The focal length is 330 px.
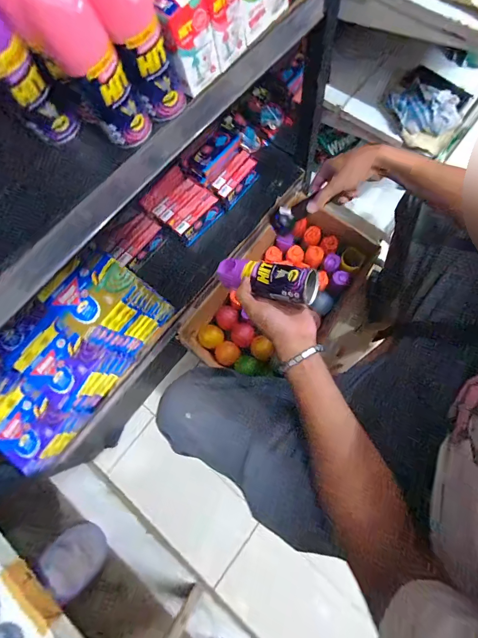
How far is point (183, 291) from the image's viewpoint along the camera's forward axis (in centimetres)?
85.2

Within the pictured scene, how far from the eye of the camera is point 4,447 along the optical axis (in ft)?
2.339

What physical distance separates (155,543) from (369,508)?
2.537 feet

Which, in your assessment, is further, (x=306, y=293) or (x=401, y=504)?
(x=306, y=293)

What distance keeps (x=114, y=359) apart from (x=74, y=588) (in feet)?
1.699

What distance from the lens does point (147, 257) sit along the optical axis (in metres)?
0.807

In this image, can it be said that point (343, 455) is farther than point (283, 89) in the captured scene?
No

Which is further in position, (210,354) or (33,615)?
(210,354)

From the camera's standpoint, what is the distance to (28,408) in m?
0.720

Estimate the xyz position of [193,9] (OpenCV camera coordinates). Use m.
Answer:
(-0.044, -0.313, 0.293)

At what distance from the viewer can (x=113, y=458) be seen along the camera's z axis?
101.4 centimetres

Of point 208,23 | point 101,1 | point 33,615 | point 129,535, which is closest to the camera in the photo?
point 101,1

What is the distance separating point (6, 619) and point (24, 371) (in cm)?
36.8

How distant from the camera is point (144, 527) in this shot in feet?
3.181

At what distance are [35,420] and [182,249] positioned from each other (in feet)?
1.545

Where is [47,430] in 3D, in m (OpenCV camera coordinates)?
(-0.367, 0.204, 0.710)

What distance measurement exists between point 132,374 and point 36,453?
21.6 cm

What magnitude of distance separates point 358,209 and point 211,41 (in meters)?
0.748

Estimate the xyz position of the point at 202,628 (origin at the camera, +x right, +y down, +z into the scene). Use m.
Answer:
(-0.074, 0.698, 0.870)

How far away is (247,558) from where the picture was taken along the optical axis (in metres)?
1.002

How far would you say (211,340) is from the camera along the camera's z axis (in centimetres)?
94.0

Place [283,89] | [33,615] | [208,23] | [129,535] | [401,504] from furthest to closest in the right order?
[129,535]
[283,89]
[33,615]
[401,504]
[208,23]

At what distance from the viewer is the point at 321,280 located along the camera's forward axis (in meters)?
0.895
